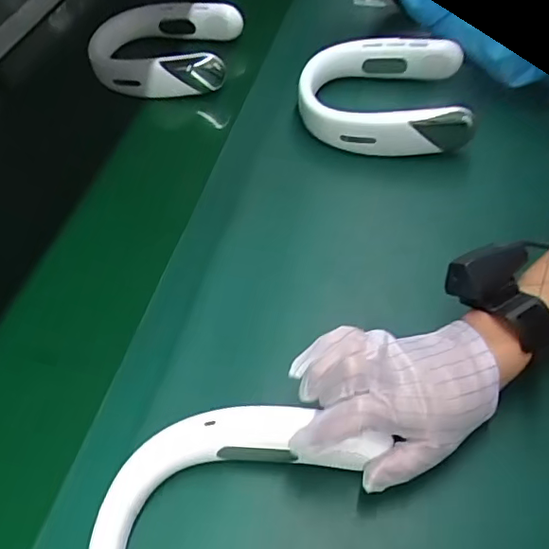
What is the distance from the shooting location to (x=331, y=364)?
386mm

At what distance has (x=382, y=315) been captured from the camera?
756mm

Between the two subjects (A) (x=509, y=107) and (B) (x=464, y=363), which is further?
(A) (x=509, y=107)

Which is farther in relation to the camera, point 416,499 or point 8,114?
point 8,114

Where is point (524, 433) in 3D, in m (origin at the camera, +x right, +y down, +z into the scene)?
(0.202, 0.128, 0.446)

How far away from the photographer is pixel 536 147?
2.232 feet

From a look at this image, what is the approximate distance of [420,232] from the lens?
70.9cm

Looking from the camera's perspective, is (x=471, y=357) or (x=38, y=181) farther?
(x=38, y=181)

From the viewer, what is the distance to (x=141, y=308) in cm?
139.4

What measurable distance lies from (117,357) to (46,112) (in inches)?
25.27

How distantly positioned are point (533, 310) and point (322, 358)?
0.566 feet

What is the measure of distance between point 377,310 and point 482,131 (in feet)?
0.864

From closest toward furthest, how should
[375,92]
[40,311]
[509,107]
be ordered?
[509,107] < [375,92] < [40,311]

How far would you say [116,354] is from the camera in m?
1.484

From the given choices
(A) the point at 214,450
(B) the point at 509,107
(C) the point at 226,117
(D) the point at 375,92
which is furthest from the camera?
(C) the point at 226,117

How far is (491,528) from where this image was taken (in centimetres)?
43.4

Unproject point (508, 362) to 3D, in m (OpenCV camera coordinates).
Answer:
(0.178, 0.067, 0.421)

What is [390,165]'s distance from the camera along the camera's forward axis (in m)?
0.668

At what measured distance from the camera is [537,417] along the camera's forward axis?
0.447 m

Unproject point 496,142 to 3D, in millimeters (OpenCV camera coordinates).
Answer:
(266, -158, 663)

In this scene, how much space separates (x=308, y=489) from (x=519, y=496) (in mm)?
168

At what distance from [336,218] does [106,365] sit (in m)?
0.964

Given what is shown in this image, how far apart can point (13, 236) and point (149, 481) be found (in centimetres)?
125.7
